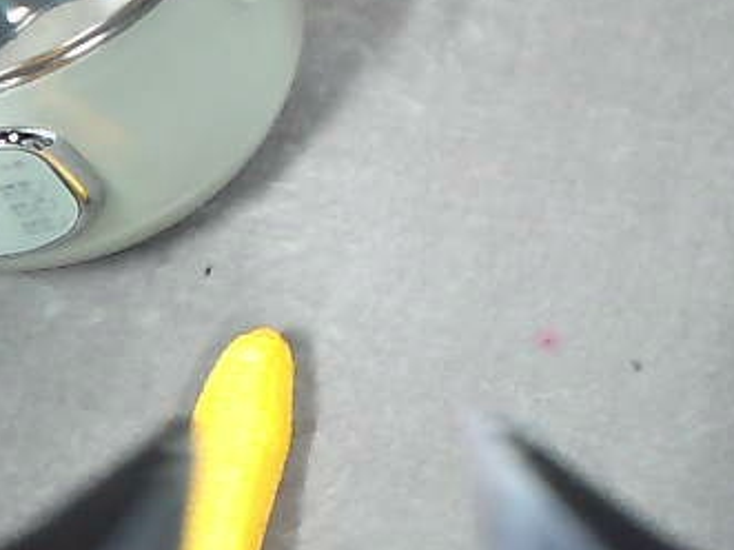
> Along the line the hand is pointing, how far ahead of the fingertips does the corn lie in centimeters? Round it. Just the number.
20
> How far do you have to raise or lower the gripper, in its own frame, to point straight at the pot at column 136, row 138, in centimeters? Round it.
3 down
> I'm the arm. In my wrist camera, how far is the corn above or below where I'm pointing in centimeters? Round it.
15 down
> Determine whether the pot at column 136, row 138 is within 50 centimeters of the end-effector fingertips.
yes
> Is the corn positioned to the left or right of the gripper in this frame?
left
